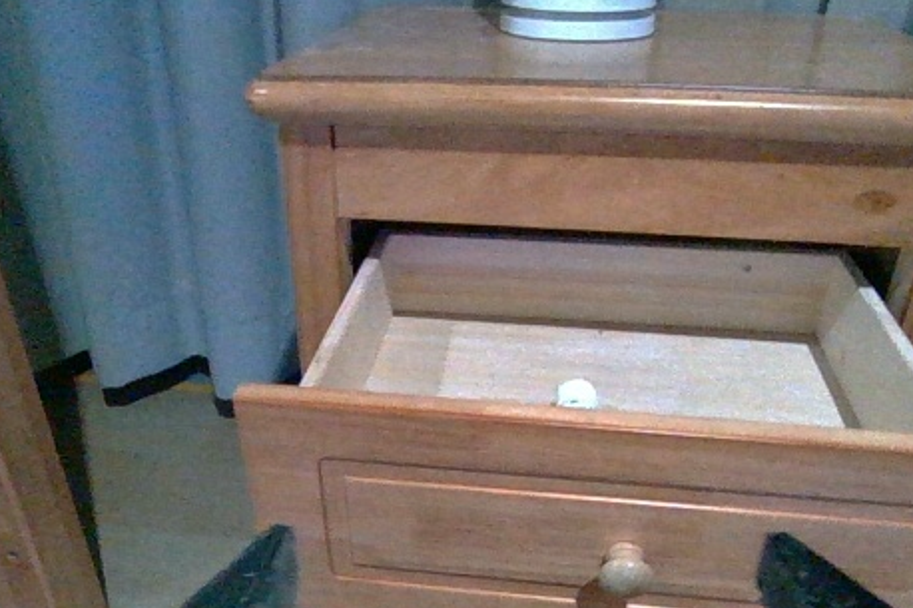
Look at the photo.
<question>Given the gripper's current pointing direction, how far ahead of the fingertips is the drawer located at (475, 503)? (Unit: cm) Just the number.</question>
<answer>22.3</answer>
